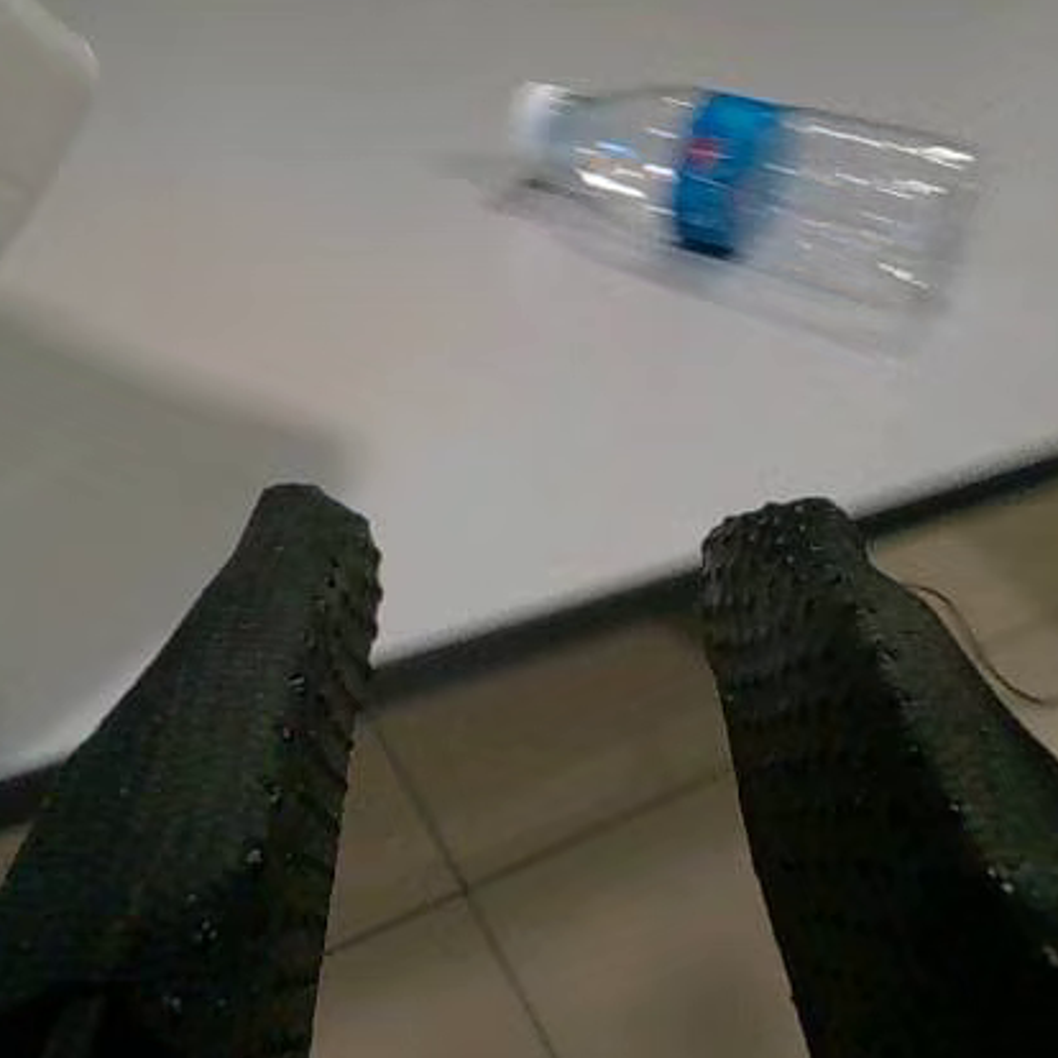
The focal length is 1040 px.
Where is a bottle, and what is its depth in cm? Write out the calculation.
Pixel: (834, 203)
Edges: (717, 255), (754, 101)
Span in the image = √((754 − 717)² + (255 − 101)²) = 158 px
Real span ≈ 4.7 cm
Depth = focal length × real span / span in the image = 1040 × 4.7 / 158 = 30.9 cm
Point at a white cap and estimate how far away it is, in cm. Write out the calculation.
Pixel: (537, 100)
Edges: (517, 148), (550, 85)
Span in the image = √((550 − 517)² + (148 − 85)²) = 71 px
Real span ≈ 2.4 cm
Depth = focal length × real span / span in the image = 1040 × 2.4 / 71 = 35.2 cm
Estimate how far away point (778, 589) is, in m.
0.088
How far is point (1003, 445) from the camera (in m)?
0.265
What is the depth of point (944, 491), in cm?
25.4
